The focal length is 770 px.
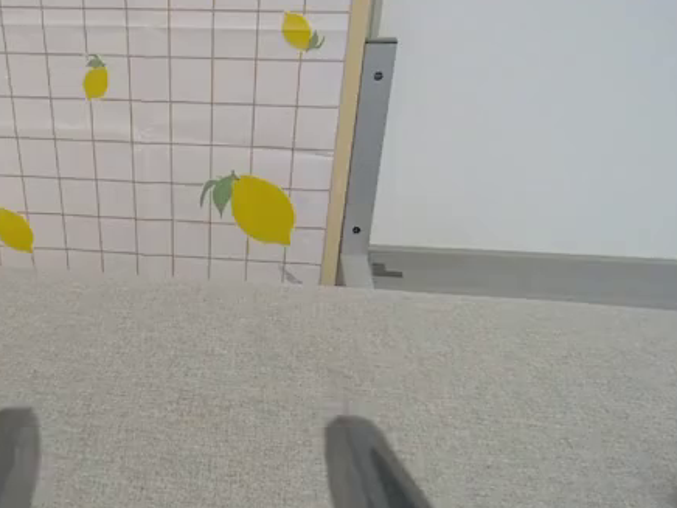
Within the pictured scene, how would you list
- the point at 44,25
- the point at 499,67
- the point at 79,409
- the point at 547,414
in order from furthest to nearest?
the point at 499,67 → the point at 44,25 → the point at 547,414 → the point at 79,409

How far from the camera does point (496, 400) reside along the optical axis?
37.0 centimetres

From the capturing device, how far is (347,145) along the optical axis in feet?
2.772

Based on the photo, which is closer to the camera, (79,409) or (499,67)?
(79,409)

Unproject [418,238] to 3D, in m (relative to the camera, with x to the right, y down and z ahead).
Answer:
(0.100, -0.017, 1.066)

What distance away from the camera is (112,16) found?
779mm

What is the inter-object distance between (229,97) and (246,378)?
52.4cm

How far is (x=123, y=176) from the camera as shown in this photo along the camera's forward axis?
85.2 cm

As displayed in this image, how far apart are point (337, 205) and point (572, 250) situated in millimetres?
364

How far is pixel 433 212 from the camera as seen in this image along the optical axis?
105.1cm

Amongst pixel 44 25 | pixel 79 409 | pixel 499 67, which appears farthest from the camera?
pixel 499 67

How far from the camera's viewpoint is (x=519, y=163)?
102.7 cm

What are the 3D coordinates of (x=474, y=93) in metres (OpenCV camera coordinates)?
(0.150, -0.182, 0.985)

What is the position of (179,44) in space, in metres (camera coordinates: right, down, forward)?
(-0.161, -0.212, 0.794)

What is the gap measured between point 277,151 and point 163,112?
5.03 inches

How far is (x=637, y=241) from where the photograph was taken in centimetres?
108.0

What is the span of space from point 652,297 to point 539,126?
0.947ft

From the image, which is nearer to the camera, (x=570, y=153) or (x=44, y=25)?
(x=44, y=25)

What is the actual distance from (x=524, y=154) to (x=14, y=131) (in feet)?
1.988

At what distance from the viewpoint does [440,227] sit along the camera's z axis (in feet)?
3.482

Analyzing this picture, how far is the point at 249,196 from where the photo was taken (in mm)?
867

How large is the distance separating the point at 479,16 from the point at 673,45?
0.695 ft

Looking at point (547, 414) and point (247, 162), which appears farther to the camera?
point (247, 162)
